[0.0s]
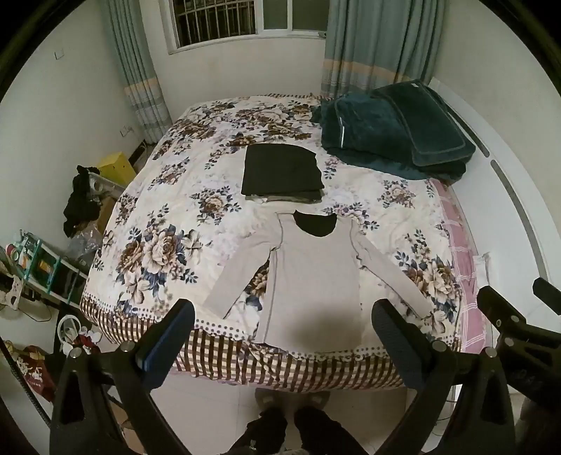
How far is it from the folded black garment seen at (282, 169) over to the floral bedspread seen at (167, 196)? 21.4 inches
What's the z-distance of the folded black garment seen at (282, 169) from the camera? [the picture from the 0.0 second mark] 32.1 inches
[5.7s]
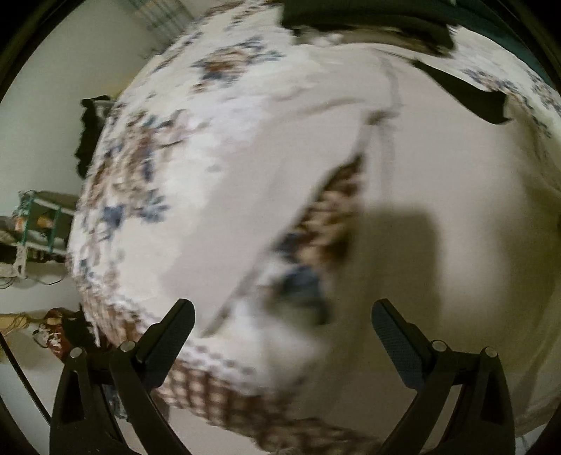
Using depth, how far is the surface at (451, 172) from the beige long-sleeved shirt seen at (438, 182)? 1.1 inches
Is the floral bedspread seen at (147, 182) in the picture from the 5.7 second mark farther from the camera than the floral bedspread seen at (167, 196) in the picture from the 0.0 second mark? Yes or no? no
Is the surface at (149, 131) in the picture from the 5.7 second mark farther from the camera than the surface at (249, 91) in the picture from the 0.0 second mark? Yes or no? no
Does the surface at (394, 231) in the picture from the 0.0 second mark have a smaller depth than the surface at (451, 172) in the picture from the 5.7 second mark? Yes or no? no
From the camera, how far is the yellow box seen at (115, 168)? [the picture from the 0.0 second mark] 52.0 inches
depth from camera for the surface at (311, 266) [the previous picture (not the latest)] 28.6 inches
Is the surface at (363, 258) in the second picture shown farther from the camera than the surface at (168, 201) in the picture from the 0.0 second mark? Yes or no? no
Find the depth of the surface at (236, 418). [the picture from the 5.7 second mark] 7.2 inches
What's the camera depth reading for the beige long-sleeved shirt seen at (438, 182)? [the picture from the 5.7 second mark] 7.3 inches
